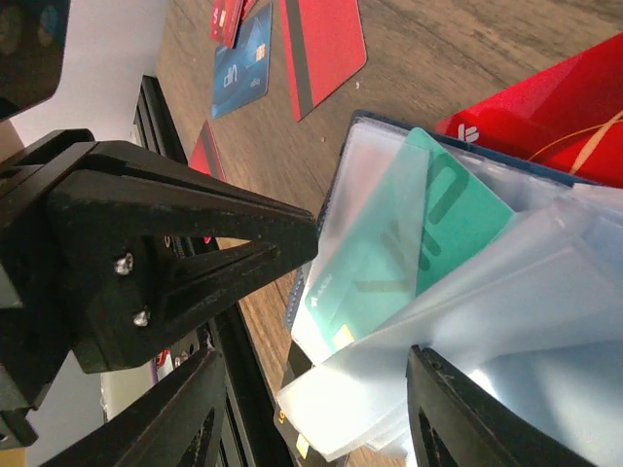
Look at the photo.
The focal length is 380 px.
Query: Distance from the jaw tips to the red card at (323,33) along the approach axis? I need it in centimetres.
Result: 12.9 cm
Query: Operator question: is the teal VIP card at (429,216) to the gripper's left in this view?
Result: nope
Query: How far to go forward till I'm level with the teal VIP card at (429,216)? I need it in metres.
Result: 0.029 m
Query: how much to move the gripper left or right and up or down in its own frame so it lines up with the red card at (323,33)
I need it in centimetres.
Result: 0.3 cm to the right; 8.2 cm up
